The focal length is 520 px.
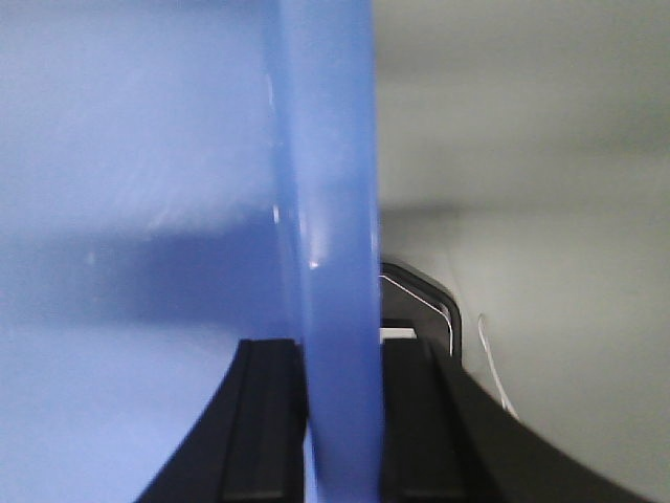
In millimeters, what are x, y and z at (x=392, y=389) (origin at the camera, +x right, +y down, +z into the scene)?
(11, 29, 94)

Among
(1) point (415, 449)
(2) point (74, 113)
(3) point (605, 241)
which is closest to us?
(1) point (415, 449)

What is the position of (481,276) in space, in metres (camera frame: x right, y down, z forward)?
(0.276, 0.079, 0.958)

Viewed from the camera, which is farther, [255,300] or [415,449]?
[255,300]

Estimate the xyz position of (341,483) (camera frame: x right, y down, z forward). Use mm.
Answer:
(2, 49, 100)

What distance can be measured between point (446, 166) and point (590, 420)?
56.9 centimetres

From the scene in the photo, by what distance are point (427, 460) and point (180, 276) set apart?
0.096 m

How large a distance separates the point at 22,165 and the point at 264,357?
101mm

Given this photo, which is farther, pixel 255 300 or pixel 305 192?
pixel 255 300

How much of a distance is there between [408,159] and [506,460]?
3.070ft

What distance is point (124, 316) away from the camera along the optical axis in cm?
15.3

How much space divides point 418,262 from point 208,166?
97.6 cm

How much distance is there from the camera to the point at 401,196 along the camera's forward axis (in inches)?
41.55

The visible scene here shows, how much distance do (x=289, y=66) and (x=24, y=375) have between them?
13.9 centimetres

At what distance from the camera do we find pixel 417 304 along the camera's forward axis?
3.434 ft

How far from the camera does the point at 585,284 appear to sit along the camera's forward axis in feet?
3.121

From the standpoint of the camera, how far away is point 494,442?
2.95 inches

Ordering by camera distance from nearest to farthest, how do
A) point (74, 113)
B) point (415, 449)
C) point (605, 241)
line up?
point (415, 449) → point (74, 113) → point (605, 241)

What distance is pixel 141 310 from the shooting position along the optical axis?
0.500ft

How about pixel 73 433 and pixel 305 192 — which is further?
pixel 73 433

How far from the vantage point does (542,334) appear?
93.5 centimetres

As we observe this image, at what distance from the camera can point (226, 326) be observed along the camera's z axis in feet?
0.513

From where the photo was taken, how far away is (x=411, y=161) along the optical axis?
0.981 m
